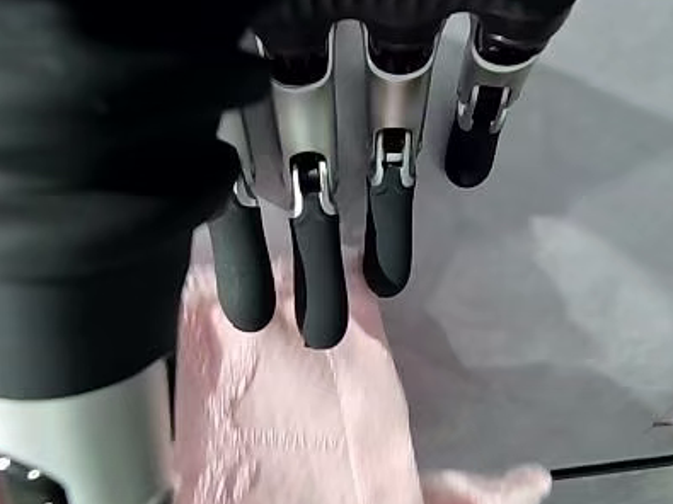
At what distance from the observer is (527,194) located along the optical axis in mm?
199

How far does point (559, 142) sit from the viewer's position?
0.622 ft

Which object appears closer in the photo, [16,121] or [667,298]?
[16,121]

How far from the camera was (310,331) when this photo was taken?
0.484 feet

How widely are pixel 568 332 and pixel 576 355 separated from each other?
2.4 centimetres

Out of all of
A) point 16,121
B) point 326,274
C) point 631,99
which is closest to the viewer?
point 16,121

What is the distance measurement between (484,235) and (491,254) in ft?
0.041

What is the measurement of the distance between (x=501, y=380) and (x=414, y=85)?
7.67 inches

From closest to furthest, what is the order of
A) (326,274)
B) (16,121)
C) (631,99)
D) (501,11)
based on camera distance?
1. (16,121)
2. (501,11)
3. (326,274)
4. (631,99)

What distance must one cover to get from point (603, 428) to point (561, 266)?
0.174m

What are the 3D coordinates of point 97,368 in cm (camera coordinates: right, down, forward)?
(-3.0, 1.5, 6.7)

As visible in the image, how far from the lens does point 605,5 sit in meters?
0.162

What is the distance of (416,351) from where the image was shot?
0.236 m

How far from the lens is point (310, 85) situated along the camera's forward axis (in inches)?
4.44

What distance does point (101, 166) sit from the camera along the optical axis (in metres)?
0.058

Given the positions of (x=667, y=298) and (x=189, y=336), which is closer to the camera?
(x=189, y=336)

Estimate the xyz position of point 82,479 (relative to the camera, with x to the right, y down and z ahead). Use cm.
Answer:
(-3.5, 3.1, 7.1)

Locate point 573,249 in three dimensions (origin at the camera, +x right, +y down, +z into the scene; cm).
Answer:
(10.0, -0.1, 22.7)

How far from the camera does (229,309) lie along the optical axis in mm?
157

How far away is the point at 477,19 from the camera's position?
11.2 cm
